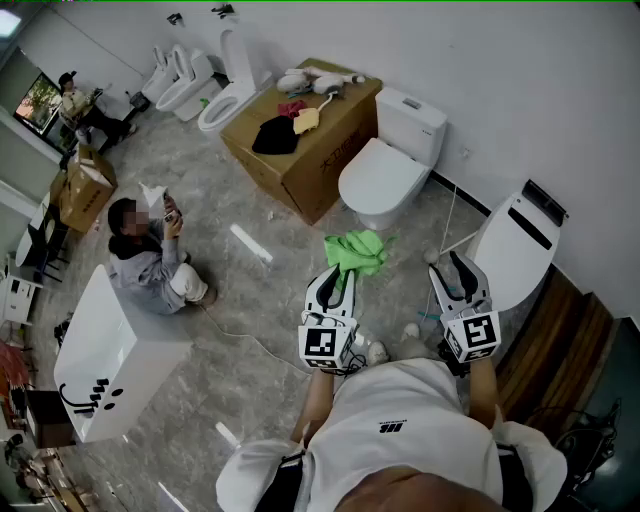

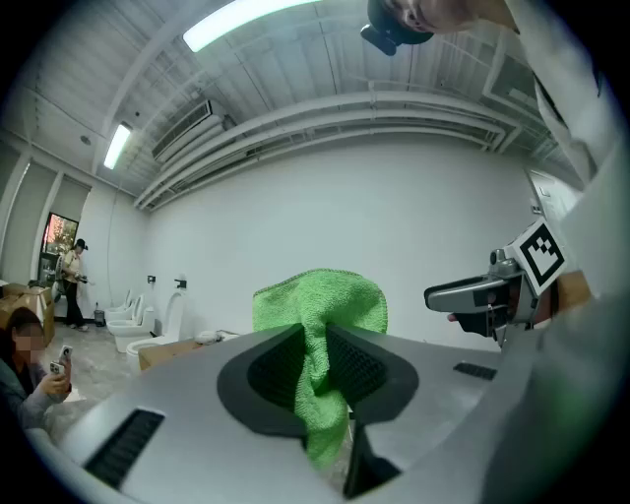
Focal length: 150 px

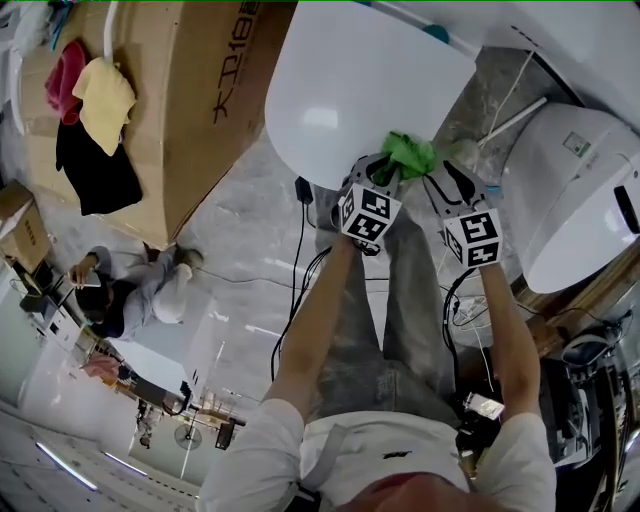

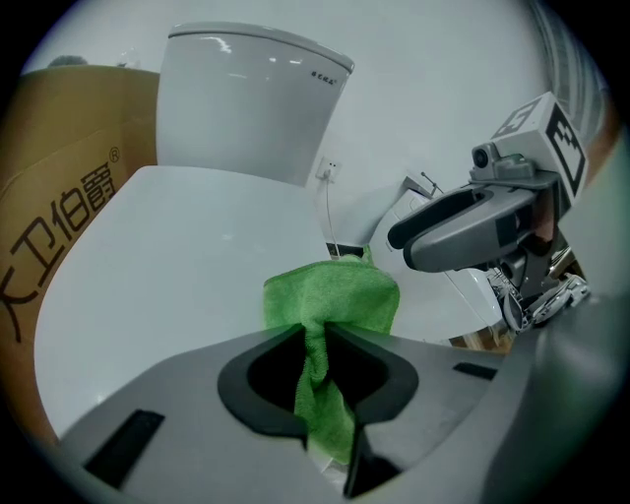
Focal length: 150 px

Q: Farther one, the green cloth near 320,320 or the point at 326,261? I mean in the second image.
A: The point at 326,261.
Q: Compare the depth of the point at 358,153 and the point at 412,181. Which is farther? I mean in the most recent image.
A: The point at 412,181.
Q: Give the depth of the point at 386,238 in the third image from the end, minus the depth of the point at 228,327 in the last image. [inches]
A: 38.5 inches.
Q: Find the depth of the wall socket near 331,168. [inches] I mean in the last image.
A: Approximately 20.5 inches.
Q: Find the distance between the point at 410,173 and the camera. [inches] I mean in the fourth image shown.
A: Approximately 23.5 inches.
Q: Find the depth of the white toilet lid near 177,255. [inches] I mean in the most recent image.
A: Approximately 5.1 inches.
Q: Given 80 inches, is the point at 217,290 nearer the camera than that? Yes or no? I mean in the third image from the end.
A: Yes.
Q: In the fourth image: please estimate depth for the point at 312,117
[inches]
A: Approximately 9.1 inches.
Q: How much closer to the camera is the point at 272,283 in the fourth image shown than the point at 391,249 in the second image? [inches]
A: 37.1 inches.
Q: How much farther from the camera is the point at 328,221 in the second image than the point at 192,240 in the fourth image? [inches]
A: 42.8 inches.
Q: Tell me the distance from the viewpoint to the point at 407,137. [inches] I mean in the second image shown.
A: Approximately 48.1 inches.
